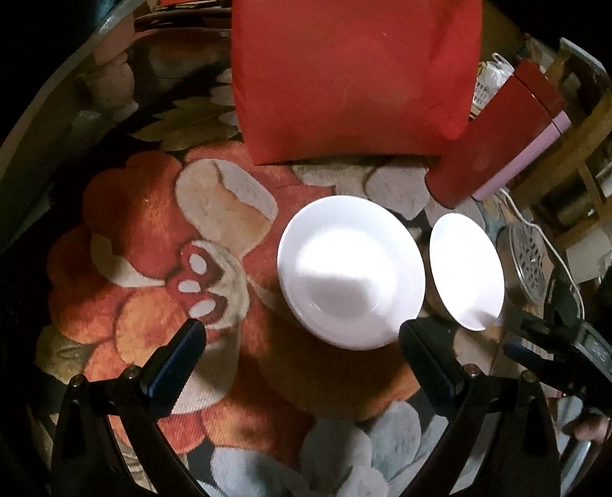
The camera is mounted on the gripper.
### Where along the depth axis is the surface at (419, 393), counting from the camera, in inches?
about 6.8 in

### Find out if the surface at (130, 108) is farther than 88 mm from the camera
yep

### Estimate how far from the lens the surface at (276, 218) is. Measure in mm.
about 206 mm

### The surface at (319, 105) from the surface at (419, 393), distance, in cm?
about 26.5 cm

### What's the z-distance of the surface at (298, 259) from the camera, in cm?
about 16.4 cm

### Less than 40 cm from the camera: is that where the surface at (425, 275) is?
yep

